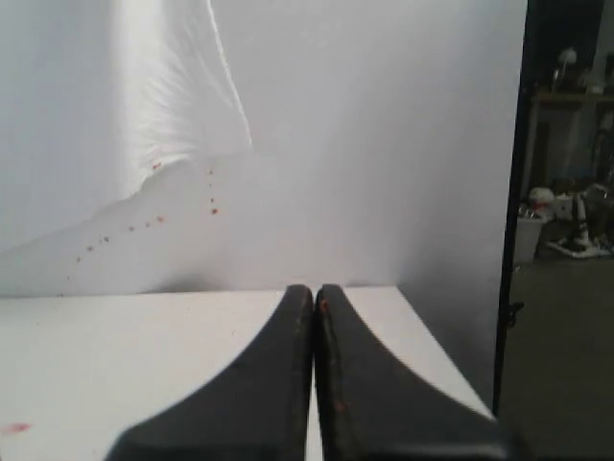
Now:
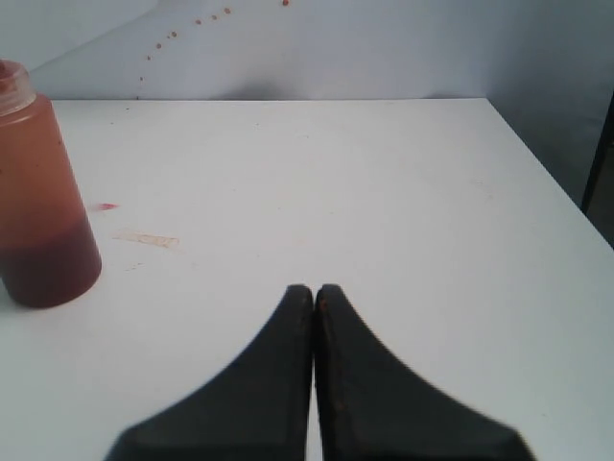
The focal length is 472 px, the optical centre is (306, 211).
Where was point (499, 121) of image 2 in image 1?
[408, 310]
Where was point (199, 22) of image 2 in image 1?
[132, 229]
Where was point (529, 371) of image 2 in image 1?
out of view
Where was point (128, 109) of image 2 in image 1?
[51, 308]
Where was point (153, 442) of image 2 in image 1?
on the gripper
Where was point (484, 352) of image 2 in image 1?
out of view
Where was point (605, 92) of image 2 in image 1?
[494, 280]
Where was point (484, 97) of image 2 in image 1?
[395, 285]
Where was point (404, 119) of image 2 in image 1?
hidden
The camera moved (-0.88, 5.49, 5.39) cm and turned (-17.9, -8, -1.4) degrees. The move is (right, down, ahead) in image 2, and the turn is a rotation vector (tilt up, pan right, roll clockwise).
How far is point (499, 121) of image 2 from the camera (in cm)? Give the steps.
Same point in image 1: (408, 310)
Lens distortion: small
Without the rotation = (408, 310) rotated by (17.9, 8, 1.4) degrees = (477, 165)
Disparity in y = 165 − 121 = 44 px
Pixels from centre = 165 − 211 = -46 px
Depth = (focal length × move down − pixels from centre × move ahead) ÷ disparity = (472 × 5.49 − (-46) × 5.39) ÷ 44 = (2591.28 − (-247.94)) ÷ 44 = 2839.22 ÷ 44 = 64.5 cm
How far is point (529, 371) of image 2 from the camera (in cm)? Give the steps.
Same point in image 1: out of view, so can't triangulate
Estimated depth ≈ 31.5 cm
